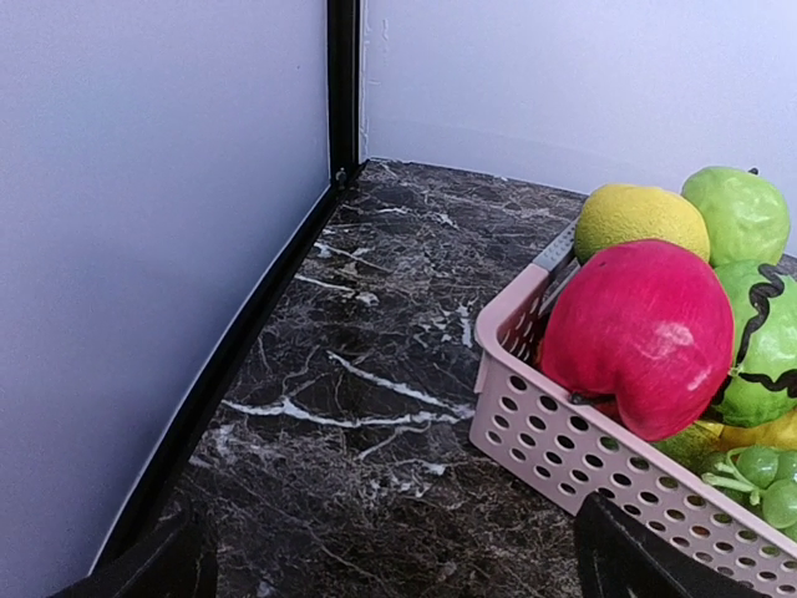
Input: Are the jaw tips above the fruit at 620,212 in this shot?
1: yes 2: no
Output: 2
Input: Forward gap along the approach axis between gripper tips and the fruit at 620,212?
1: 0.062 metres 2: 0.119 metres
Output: 2
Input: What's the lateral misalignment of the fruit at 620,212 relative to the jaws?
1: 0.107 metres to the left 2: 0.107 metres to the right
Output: 2
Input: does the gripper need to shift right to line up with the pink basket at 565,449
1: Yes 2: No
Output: 1
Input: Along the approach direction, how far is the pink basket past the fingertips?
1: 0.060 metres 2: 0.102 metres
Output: 1
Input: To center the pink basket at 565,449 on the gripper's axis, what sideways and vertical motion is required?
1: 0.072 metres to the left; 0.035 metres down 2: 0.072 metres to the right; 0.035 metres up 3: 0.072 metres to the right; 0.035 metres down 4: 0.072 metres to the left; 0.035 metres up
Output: 3
